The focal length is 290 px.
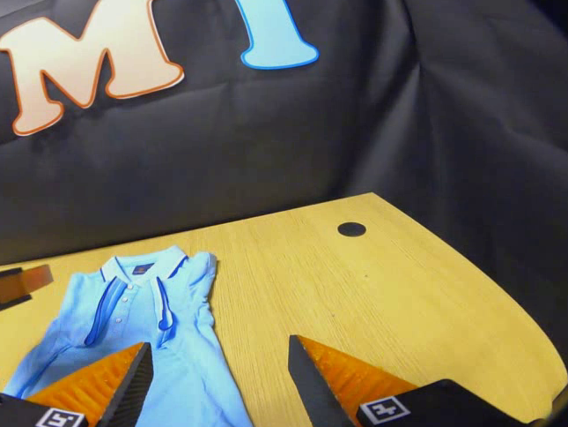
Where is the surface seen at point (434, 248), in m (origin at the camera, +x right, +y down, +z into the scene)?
(0.267, 0.063, 0.438)

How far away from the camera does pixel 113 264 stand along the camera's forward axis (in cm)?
45.0

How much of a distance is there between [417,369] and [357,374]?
213 millimetres

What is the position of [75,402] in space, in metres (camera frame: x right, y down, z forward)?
(-0.069, 0.079, 0.057)

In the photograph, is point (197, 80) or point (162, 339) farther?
point (197, 80)

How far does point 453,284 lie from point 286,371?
276 mm

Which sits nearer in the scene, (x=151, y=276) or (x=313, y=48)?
(x=151, y=276)

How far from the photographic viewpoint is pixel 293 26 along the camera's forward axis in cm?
46.6

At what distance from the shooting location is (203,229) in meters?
0.577

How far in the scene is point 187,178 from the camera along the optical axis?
0.528 m

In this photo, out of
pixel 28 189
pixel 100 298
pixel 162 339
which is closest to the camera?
pixel 162 339

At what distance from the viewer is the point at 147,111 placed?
44.1 centimetres

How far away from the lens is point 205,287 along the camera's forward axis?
387 millimetres

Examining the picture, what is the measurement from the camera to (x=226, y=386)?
232 mm

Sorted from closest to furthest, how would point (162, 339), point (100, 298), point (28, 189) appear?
point (162, 339) < point (100, 298) < point (28, 189)

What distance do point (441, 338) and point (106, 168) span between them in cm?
62.8

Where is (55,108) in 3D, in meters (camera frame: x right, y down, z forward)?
(-0.402, -0.235, 0.355)

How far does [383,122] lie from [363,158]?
0.124 metres

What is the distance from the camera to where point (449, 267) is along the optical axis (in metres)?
0.386

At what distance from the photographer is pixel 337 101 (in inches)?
22.48

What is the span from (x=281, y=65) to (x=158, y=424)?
2.174 ft

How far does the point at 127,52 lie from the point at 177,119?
18.6 cm
